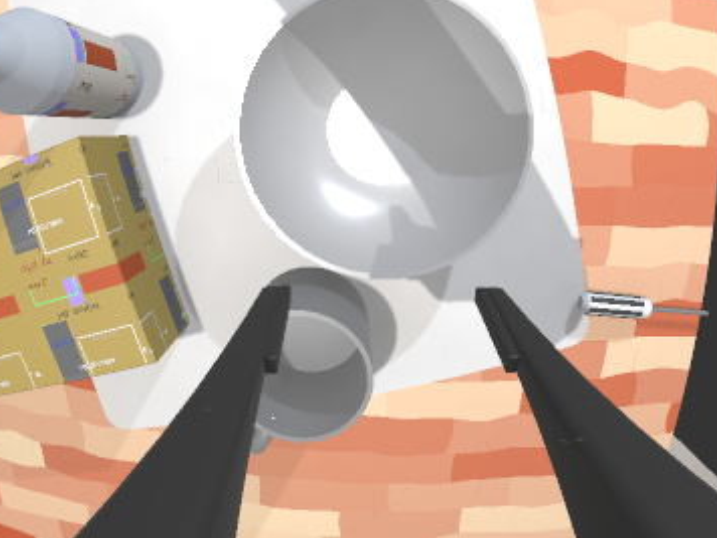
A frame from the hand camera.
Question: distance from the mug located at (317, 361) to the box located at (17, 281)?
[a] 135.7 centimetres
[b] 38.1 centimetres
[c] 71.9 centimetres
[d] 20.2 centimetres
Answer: d

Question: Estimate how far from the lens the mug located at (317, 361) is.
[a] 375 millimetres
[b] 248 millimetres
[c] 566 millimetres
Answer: a

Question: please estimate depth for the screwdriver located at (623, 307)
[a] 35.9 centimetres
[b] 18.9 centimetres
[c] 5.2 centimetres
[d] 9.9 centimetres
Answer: a

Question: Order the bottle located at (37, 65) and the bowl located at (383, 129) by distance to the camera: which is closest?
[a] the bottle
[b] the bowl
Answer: a

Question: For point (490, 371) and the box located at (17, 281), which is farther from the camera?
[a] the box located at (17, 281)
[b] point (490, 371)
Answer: b

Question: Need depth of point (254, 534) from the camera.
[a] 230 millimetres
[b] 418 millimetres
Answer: b

